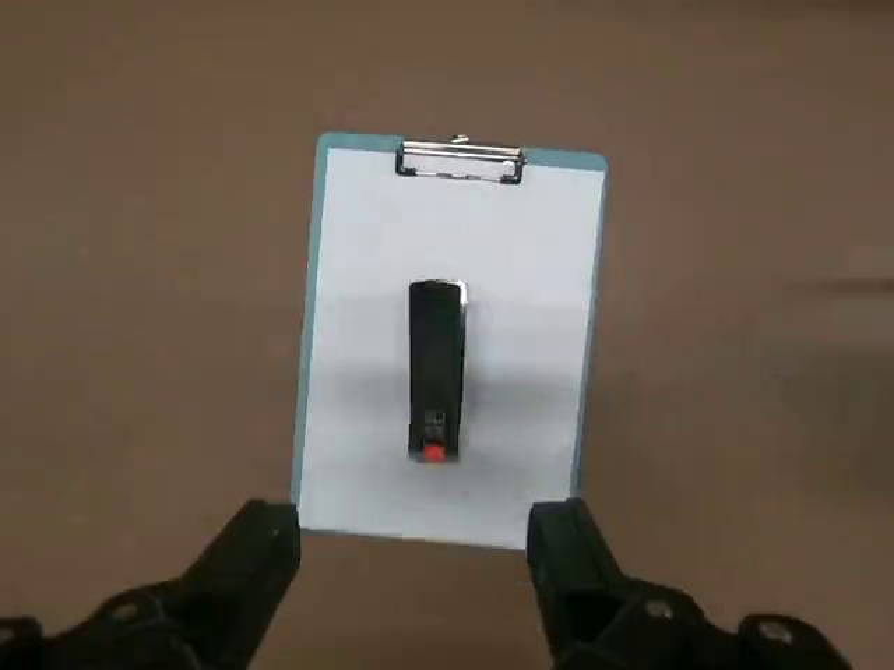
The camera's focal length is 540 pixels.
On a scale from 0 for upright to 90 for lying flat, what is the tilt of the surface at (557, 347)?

90 deg.

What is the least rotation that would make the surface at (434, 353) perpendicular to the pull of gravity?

23 deg.

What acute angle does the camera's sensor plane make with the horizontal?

3 deg.

